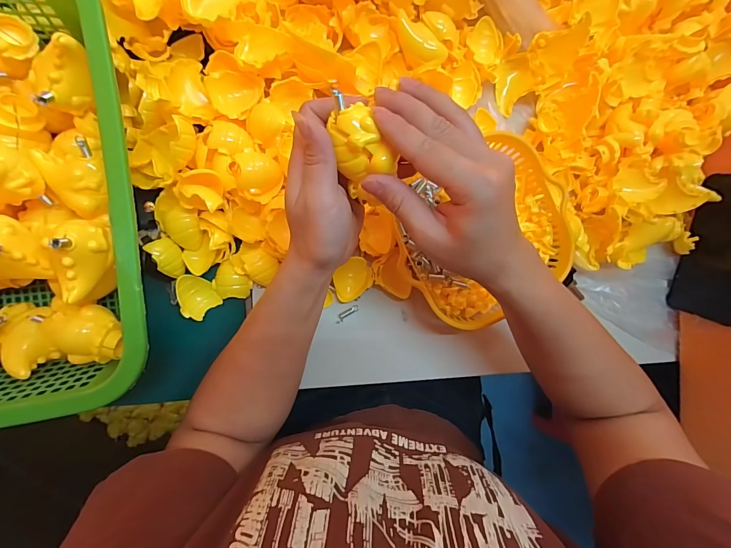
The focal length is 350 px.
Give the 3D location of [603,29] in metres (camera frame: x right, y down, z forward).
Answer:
(0.254, -0.261, 0.378)

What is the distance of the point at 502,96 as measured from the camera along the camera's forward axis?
16.06 inches

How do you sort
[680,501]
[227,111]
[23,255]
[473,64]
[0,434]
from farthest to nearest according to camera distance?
[0,434] → [473,64] → [227,111] → [23,255] → [680,501]

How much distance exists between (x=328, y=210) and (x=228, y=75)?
0.645ft

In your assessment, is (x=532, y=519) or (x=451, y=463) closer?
(x=532, y=519)

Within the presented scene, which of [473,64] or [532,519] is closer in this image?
[532,519]

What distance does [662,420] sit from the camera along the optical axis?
287mm

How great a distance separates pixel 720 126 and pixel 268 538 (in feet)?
1.85

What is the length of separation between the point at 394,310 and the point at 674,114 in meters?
0.37

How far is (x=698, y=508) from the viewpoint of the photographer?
21.9cm

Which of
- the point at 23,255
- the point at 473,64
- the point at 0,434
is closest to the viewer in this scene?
the point at 23,255

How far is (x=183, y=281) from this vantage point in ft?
1.15

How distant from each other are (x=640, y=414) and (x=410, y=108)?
29.9 cm

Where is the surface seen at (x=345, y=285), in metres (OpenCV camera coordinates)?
(-0.021, 0.012, 0.377)

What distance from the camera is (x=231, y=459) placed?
301 mm

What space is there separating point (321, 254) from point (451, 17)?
0.970 feet

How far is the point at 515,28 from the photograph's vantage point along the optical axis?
373 mm

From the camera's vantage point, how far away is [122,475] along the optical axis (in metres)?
0.26

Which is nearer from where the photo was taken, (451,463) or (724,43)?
(451,463)

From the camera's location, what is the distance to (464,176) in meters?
0.20

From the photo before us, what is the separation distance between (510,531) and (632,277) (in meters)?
0.35

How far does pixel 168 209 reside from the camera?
0.34 metres

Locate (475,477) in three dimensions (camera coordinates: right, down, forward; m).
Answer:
(0.089, 0.165, 0.287)
